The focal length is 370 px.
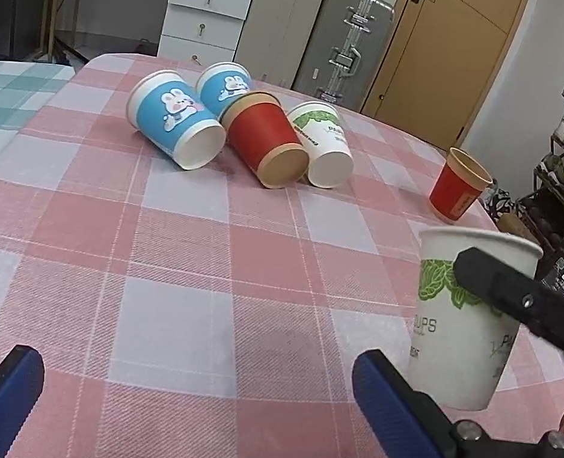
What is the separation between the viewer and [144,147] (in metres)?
0.349

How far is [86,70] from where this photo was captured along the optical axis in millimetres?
454

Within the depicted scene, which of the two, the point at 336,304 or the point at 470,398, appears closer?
the point at 470,398

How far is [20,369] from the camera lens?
79mm

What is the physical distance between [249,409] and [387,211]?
0.309 meters

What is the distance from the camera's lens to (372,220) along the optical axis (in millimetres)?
408

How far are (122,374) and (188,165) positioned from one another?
214 millimetres

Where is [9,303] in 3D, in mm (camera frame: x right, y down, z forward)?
(-160, 45, 174)

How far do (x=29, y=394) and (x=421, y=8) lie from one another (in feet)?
8.578

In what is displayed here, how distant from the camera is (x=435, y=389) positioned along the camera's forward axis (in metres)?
0.178

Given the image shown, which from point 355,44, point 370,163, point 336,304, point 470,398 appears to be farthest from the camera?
point 355,44

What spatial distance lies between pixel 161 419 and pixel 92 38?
224.1 cm

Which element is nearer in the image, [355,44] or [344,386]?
[344,386]

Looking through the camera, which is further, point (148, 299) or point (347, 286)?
point (347, 286)

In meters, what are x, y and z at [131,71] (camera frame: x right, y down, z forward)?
(-0.217, -0.246, 0.495)

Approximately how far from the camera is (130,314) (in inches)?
8.18

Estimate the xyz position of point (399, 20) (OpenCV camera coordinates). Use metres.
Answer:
(0.826, -1.315, 2.030)

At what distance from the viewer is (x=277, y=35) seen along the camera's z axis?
1.549 m

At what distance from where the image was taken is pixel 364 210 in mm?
416

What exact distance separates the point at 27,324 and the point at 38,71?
26.43 inches

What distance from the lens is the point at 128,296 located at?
217 mm

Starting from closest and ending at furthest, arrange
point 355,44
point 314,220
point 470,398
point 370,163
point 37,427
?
point 37,427, point 470,398, point 314,220, point 370,163, point 355,44

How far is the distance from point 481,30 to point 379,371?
2.865 meters
